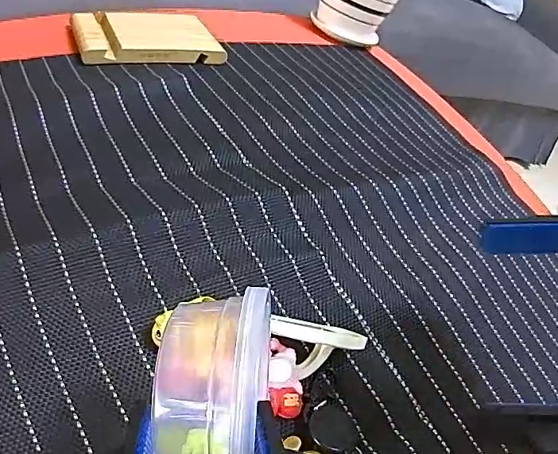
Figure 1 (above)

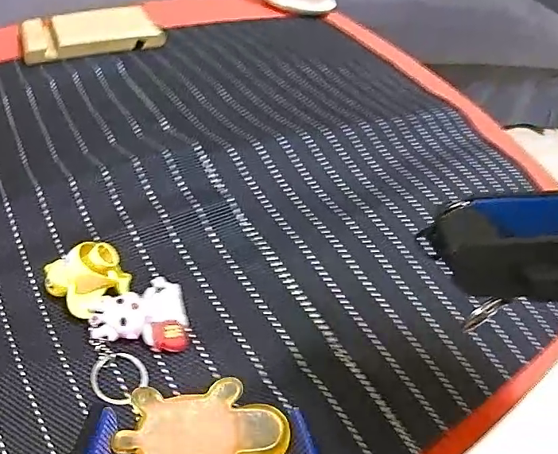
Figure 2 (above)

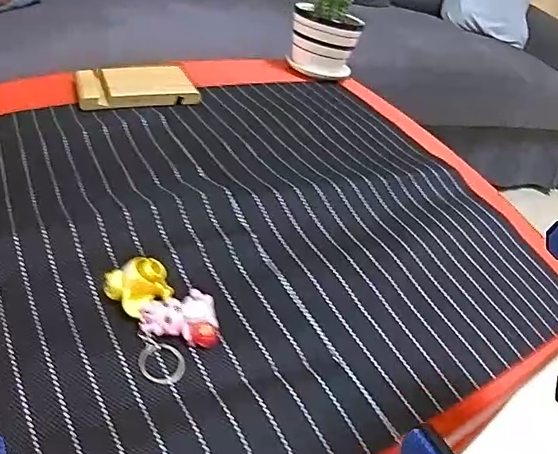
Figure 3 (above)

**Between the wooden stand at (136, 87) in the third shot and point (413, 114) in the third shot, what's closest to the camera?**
the wooden stand at (136, 87) in the third shot

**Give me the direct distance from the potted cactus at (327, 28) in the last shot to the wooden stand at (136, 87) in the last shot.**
26.1 cm

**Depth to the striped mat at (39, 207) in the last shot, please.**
33.8 cm

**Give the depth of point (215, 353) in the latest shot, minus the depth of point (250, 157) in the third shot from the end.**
-6.6 cm

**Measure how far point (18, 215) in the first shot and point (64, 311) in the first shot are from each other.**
7.0 cm

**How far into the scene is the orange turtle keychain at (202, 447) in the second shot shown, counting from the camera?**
10.6 cm

